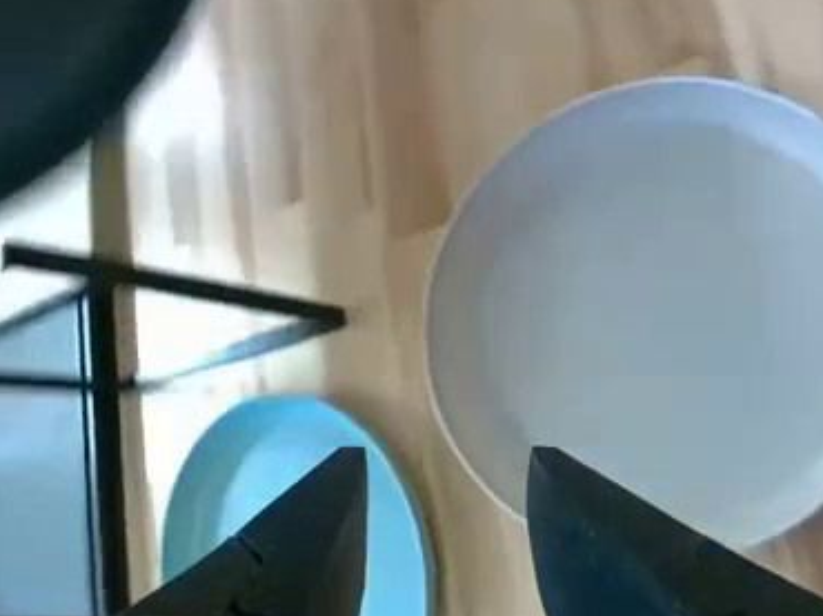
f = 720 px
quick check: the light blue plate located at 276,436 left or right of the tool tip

Left

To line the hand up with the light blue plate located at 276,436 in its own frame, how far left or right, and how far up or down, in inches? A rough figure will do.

Left by 3 inches, then down by 5 inches

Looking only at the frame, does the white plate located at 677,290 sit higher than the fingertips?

Yes

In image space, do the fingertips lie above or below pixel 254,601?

Above

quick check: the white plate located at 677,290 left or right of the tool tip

Right

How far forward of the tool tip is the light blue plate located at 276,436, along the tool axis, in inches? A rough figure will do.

10 inches

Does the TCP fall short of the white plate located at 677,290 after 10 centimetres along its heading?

Yes

